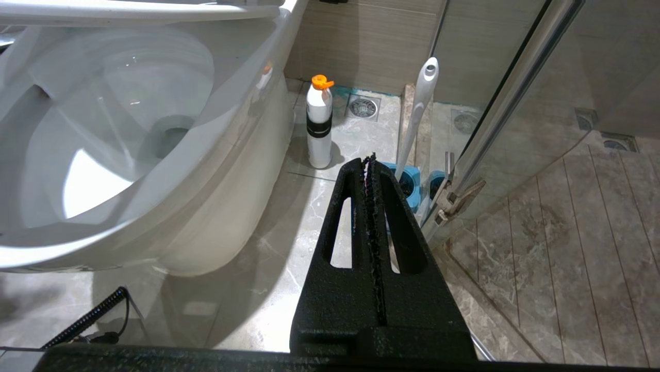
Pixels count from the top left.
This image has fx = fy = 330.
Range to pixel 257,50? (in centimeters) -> 42.4 cm.
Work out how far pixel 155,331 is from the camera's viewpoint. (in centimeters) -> 59.9 cm.
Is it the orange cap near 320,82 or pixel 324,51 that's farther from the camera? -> Pixel 324,51.
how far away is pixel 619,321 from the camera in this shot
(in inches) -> 23.6 in.
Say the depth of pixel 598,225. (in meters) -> 0.701 m.
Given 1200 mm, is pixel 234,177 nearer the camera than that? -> Yes.
